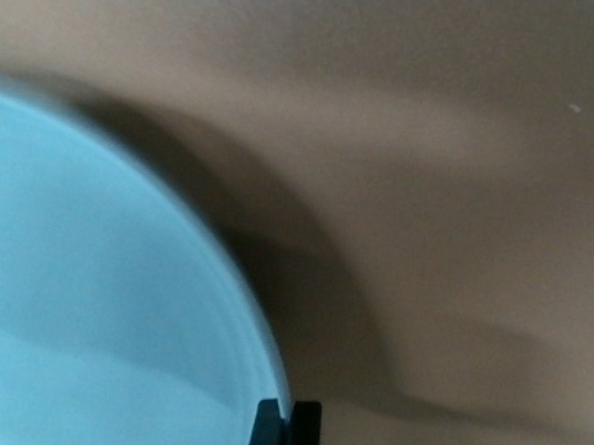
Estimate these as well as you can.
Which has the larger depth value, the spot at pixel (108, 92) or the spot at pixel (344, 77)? spot at pixel (108, 92)
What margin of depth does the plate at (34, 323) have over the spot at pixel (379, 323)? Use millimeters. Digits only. 36
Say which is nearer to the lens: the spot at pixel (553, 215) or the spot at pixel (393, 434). spot at pixel (553, 215)
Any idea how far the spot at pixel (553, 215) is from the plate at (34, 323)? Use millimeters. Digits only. 166
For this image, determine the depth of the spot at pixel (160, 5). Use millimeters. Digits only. 150
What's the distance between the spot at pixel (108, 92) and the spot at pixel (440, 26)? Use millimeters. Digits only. 99
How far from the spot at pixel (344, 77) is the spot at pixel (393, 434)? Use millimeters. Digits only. 107
